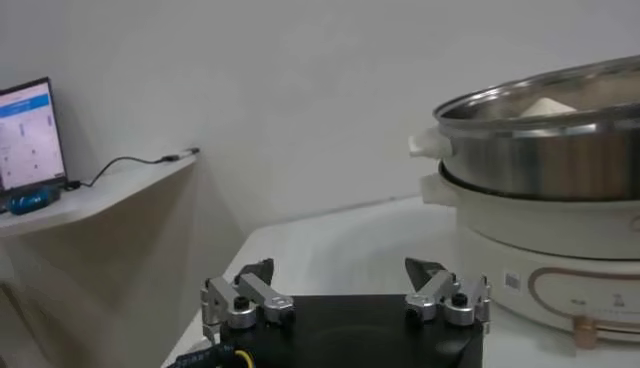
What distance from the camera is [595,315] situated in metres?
0.280

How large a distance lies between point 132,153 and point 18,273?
1.720ft

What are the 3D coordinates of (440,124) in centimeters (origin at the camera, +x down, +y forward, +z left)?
(-6.8, 35.8, -12.8)

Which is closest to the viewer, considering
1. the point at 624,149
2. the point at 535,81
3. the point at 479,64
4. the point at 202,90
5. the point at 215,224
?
the point at 624,149

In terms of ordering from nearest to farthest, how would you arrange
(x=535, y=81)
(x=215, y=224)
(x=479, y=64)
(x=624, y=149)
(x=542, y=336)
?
(x=624, y=149), (x=542, y=336), (x=535, y=81), (x=479, y=64), (x=215, y=224)

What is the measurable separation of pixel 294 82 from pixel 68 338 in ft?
3.291

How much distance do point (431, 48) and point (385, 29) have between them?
0.319ft

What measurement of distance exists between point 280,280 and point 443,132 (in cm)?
35.5

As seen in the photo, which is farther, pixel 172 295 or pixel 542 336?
pixel 172 295

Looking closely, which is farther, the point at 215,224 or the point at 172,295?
the point at 172,295

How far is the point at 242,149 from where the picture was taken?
737 mm

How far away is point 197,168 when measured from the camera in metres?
0.759

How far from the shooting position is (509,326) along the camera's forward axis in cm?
34.3

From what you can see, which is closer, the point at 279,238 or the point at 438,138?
the point at 438,138

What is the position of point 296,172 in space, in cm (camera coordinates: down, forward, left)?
(-3.3, 74.6, 6.0)

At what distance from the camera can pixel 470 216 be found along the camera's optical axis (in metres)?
0.346

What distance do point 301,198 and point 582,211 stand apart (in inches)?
22.42

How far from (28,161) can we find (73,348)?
60.8 centimetres

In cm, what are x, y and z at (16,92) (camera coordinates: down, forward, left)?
(-20.7, 71.3, 67.1)

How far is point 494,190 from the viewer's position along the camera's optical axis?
30.5 cm

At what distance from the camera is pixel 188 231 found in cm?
81.7

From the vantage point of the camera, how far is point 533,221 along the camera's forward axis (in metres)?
0.287

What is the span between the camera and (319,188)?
0.756 m
